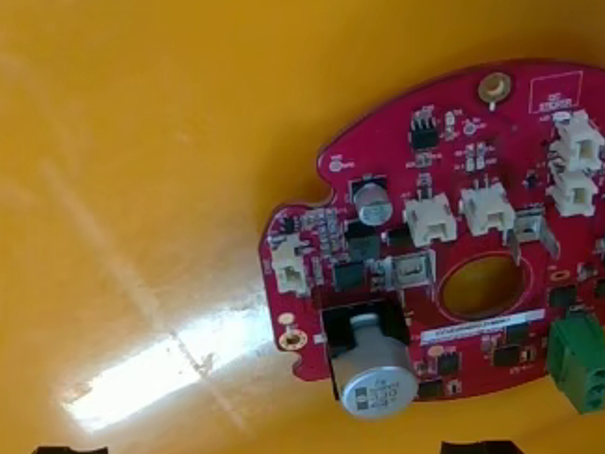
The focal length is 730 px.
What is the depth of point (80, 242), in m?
0.150
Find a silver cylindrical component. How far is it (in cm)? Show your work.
Location: (375, 376)
Endpoints: (354, 317), (386, 415)
Span in pixels = sqrt((386 - 354)^2 + (415 - 317)^2) = 103 px
Actual span ≈ 2.0 cm
Depth = focal length * actual span / span in pixels = 730 * 2.0 / 103 = 14.2 cm
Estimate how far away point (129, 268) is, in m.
0.153
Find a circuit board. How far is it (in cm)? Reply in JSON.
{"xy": [544, 170], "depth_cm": 14.0}
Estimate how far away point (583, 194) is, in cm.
13.6
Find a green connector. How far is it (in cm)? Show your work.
Location: (579, 356)
Endpoints: (580, 315), (580, 412)
Span in pixels = 412 - 315 = 97 px
Actual span ≈ 2.1 cm
Depth = focal length * actual span / span in pixels = 730 * 2.1 / 97 = 15.8 cm
